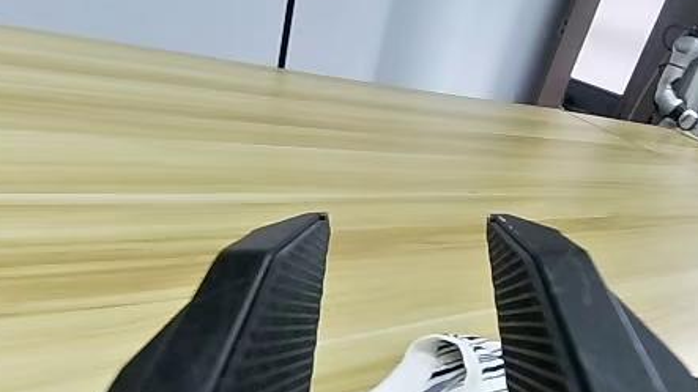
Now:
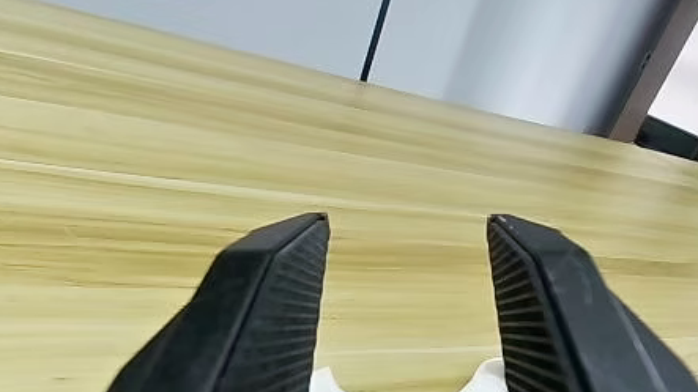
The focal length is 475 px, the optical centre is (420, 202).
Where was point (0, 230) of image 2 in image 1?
out of view
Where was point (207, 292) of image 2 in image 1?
on the gripper
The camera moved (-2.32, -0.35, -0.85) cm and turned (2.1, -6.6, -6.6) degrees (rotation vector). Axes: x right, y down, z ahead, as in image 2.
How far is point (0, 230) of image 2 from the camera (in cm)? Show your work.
Match in image 1: out of view, so can't triangulate
Estimated depth ≈ 30.3 cm
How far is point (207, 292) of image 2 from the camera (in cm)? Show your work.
Match in image 1: it moves with the camera, so can't triangulate
Estimated depth ≈ 6.6 cm
